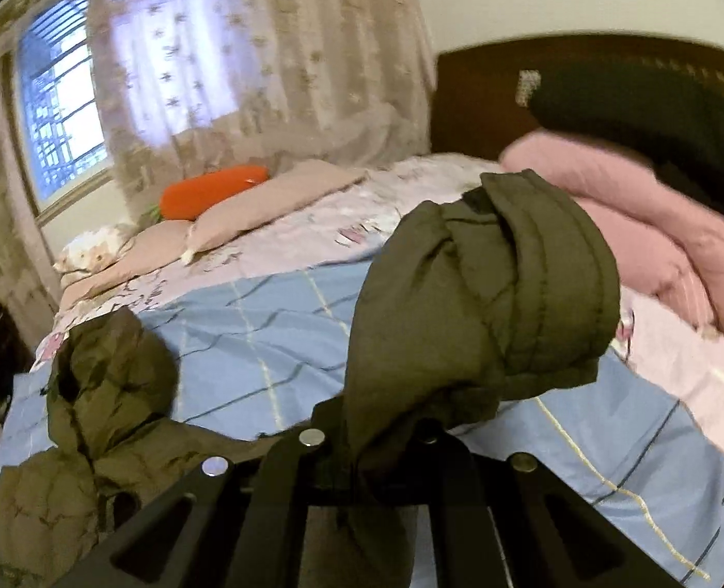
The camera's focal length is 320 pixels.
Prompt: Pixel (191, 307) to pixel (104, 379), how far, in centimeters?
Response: It's about 31.8 cm.

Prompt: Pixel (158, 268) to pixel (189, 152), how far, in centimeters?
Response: It's about 57.1 cm.

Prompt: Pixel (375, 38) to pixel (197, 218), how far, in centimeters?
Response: It's about 119.0 cm.

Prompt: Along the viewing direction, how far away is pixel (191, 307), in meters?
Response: Maybe 0.646 m.

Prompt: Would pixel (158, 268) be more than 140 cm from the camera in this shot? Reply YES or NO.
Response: NO.

